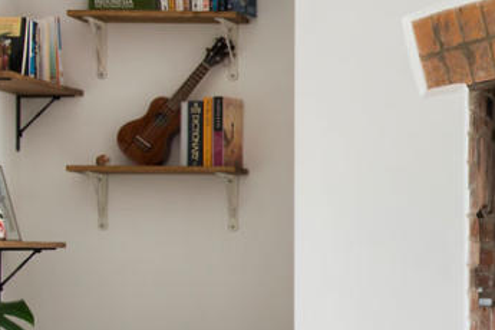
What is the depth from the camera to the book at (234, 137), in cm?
639.8
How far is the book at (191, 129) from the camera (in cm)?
639.8
